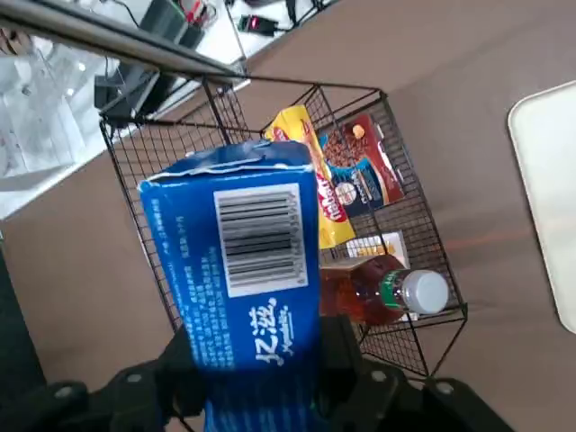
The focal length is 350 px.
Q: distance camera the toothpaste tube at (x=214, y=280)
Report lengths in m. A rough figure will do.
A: This image doesn't seem to have a toothpaste tube in it.
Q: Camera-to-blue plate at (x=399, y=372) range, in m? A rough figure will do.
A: I don't see any blue plate in this image.
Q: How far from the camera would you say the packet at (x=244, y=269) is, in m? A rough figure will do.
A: 0.10 metres from the camera.
